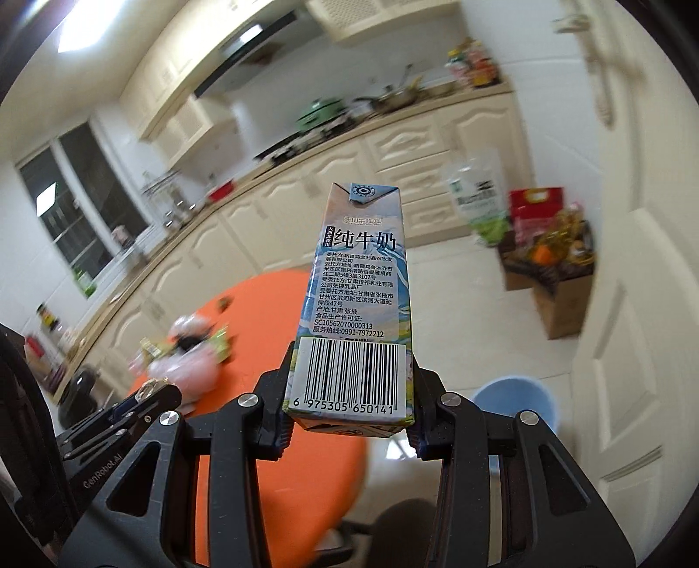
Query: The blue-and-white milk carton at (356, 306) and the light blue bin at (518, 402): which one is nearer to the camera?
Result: blue-and-white milk carton
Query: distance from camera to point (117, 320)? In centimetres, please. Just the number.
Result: 103.7
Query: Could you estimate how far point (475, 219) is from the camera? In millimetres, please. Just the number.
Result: 1211
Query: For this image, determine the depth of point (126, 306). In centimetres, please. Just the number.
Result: 109.4
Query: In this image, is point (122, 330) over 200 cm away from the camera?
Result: no
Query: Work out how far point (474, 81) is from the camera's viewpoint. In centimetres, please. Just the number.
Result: 89.8
